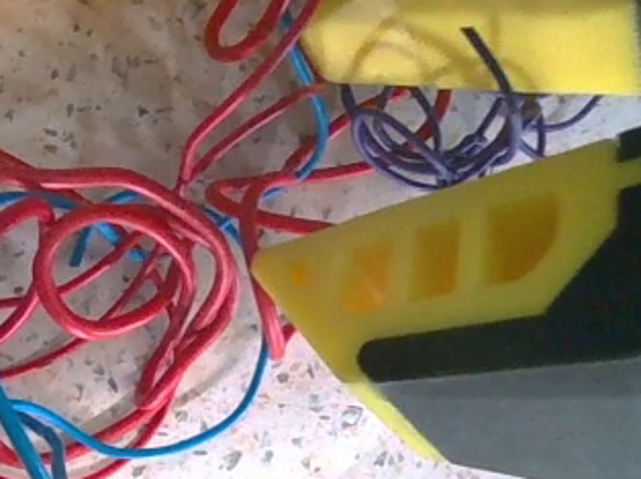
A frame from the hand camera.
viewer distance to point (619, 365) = 8 cm
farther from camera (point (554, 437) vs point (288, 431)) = point (288, 431)
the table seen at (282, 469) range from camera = 17 cm
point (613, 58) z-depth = 15 cm
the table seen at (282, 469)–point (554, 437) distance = 9 cm
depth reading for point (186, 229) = 14 cm
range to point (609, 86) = 15 cm
